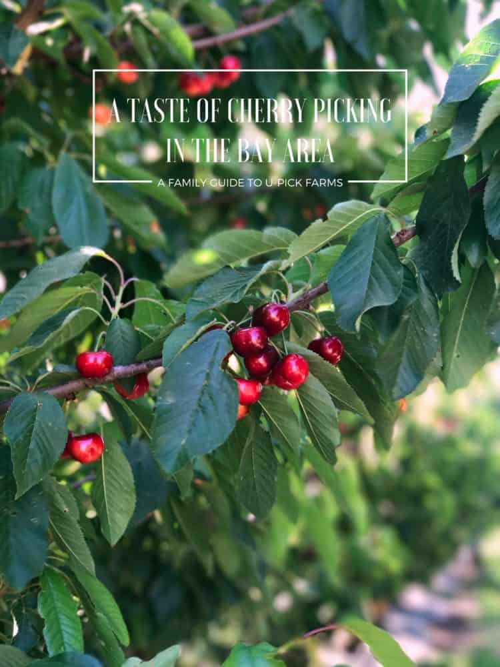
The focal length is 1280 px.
<question>What's the end-to-end length of the green leaf @ (195, 403)? (in inches)</question>
<answer>3.7in</answer>
<question>Do you know how wide the green leaf @ (195, 403) is? (in inches)</question>
<answer>2.0in</answer>
<question>Give me the depth of the green leaf @ (195, 403). (in inches)</question>
<answer>31.9in</answer>
